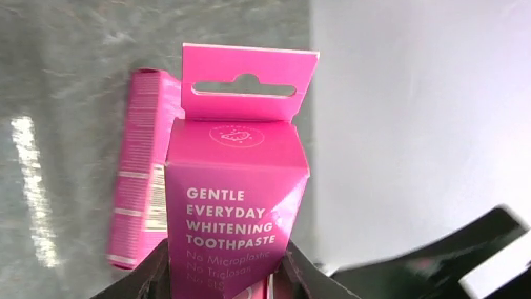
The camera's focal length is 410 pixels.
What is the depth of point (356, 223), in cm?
79.8
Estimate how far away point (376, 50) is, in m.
0.69
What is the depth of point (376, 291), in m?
0.26
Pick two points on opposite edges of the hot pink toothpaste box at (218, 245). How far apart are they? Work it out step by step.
Actual size ~ 3.3 cm
Edges: (169, 242), (284, 250)
Size in the image = sqrt((284 - 169)**2 + (250 - 242)**2) = 115 px
